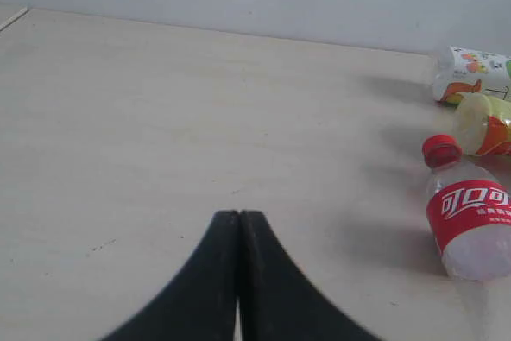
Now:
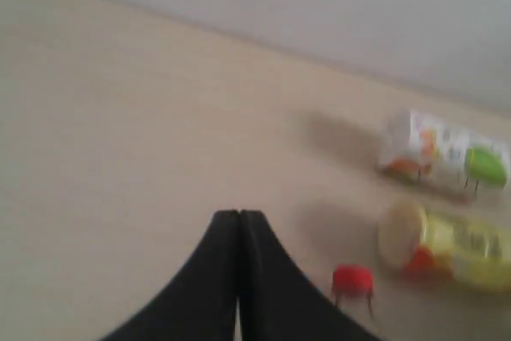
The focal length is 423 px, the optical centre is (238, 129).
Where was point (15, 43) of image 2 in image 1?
[139, 58]
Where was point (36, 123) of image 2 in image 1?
[165, 93]
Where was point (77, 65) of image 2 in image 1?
[185, 65]
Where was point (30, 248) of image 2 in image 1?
[179, 153]
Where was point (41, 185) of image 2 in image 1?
[178, 122]
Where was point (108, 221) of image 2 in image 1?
[232, 139]
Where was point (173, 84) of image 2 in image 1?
[257, 70]
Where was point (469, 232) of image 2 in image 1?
out of view
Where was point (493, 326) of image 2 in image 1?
out of view
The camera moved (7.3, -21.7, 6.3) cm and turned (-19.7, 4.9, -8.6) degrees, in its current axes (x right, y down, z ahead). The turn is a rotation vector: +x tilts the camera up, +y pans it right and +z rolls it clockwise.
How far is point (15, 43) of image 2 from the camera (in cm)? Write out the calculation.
In image 1: (139, 58)
Lens distortion: small
Without the rotation = (139, 58) rotated by (19.7, -4.9, 8.6) degrees = (109, -132)
Shift in y = -132 - 43 = -175 px
Pixels from centre = -132 - 129 = -261 px
Depth = (focal length * move down - pixels from centre * move ahead) / shift = (423 * (-21.7) - (-261) * 6.3) / (-175) = (-9179.1 - (-1644.3)) / (-175) = -7534.8 / (-175) = 43.1 cm
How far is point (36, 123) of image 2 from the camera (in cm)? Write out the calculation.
In image 1: (165, 93)
Lens distortion: small
Without the rotation = (165, 93) rotated by (19.7, -4.9, 8.6) degrees = (136, -82)
Shift in y = -82 - 123 = -205 px
Pixels from centre = -82 - 129 = -211 px
Depth = (focal length * move down - pixels from centre * move ahead) / shift = (423 * (-21.7) - (-211) * 6.3) / (-205) = (-9179.1 - (-1329.3)) / (-205) = -7849.8 / (-205) = 38.3 cm
